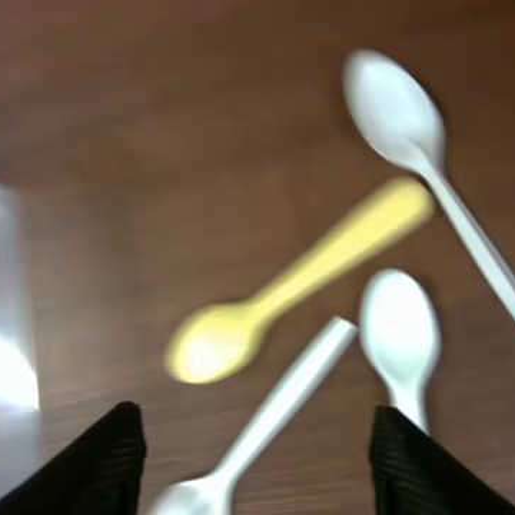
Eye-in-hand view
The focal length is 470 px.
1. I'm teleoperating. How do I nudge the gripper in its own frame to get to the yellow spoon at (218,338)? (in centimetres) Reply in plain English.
You'd move 2.0 centimetres left, 6.4 centimetres down and 12.5 centimetres forward.
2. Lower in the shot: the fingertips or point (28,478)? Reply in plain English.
Point (28,478) is lower in the shot.
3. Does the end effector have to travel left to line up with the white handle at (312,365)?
Nope
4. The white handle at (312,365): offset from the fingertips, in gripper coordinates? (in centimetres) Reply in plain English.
Using the gripper's own axes, the move from the fingertips to the white handle at (312,365) is 2.8 centimetres right, 7.7 centimetres down and 12.0 centimetres forward.
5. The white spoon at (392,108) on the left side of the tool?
Nope
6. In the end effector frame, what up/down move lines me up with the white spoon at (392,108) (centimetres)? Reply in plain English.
Just 4.2 centimetres up.
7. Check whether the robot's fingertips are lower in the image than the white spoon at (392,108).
Yep.
